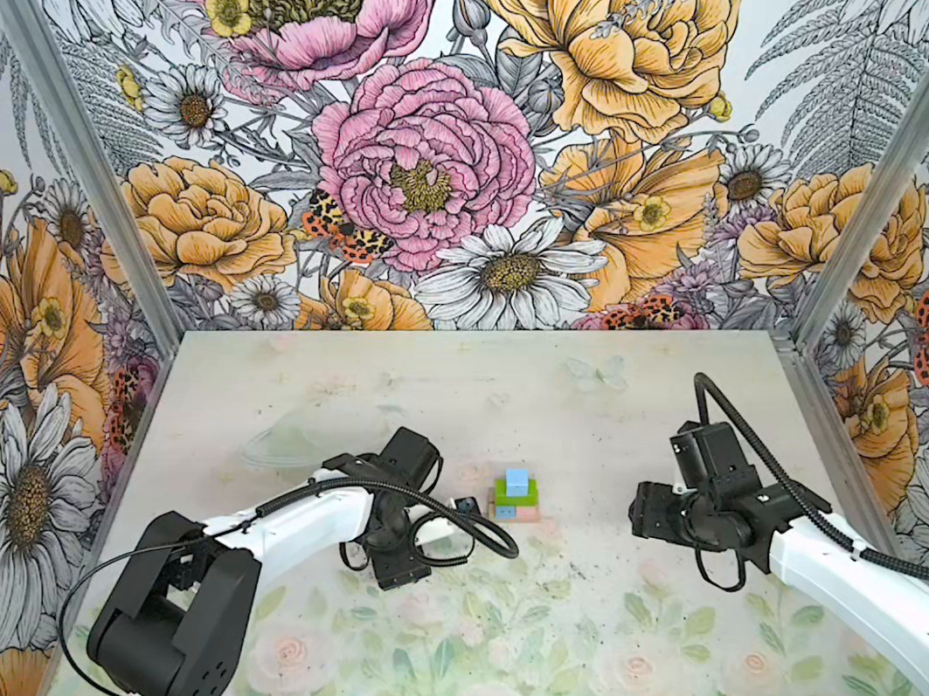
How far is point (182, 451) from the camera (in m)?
1.057
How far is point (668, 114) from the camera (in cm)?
95.6
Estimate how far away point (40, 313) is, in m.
0.879
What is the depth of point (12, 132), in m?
0.826
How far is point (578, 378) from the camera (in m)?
1.172
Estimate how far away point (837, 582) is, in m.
0.537
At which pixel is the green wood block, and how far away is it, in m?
(501, 497), 0.949 m
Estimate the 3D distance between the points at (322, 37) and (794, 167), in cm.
72.0
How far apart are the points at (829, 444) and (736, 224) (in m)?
0.401
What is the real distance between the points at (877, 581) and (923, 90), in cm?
76.9
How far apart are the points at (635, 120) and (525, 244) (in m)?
0.258
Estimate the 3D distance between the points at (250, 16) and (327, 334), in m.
0.546
